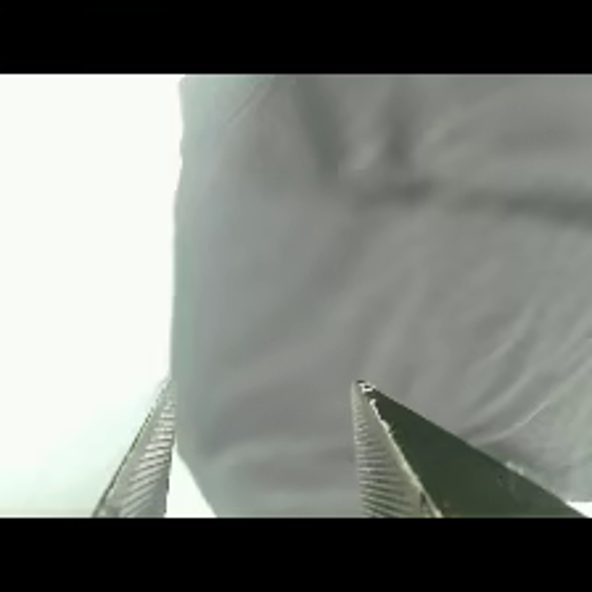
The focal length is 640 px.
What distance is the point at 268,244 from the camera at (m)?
I'd estimate 0.281m.
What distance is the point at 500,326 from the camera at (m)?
I'd estimate 0.358m.
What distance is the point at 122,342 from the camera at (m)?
I'd estimate 0.279m.
